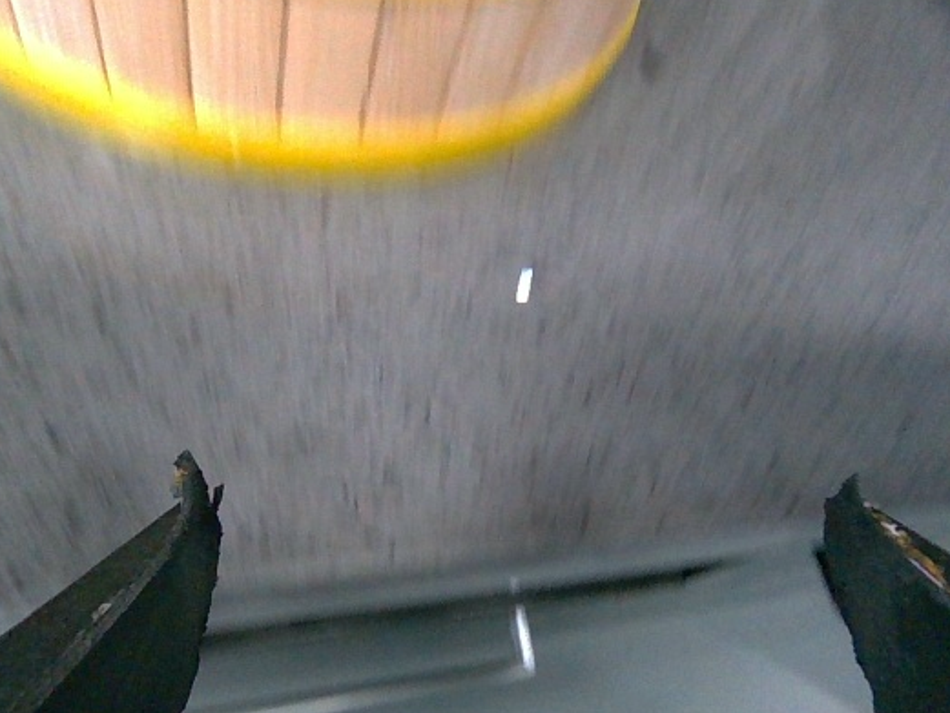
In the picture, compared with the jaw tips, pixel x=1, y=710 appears lower.
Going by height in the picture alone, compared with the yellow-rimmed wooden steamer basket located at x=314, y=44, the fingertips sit lower.
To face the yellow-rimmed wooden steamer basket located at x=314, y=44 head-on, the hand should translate 3cm left and 5cm up.
